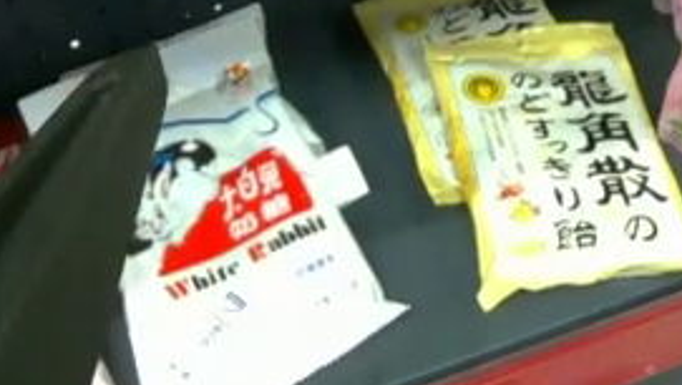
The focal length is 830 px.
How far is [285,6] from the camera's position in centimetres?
58.7

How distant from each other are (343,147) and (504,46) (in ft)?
0.457

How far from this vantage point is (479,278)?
1.521 feet

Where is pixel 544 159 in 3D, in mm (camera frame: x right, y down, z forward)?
(120, -19, 476)

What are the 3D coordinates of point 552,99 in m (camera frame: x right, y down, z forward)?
(0.133, -0.058, 0.507)

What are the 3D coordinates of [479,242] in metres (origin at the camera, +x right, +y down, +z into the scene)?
(0.078, 0.028, 0.464)

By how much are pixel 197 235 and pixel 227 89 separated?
9.9 centimetres

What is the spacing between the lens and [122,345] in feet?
1.453

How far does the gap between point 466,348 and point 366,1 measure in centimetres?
27.5

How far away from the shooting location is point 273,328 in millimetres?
437

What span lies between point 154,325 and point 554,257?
21.2 centimetres

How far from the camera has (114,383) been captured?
17.03 inches

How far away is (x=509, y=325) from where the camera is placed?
44.5 centimetres

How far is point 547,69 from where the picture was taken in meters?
0.527

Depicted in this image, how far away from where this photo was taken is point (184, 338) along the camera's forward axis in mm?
434

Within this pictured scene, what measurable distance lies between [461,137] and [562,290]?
108mm

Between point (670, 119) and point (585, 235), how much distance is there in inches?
4.24

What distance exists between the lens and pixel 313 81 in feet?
1.867
